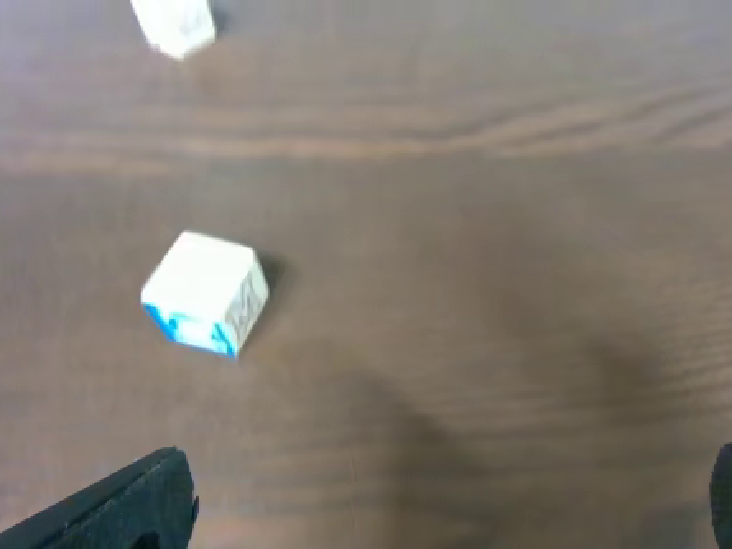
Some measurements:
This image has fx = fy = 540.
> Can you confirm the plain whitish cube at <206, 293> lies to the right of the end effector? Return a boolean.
False
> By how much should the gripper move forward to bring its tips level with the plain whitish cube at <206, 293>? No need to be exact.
0.10 meters.
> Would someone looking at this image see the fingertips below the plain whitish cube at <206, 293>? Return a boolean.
True.
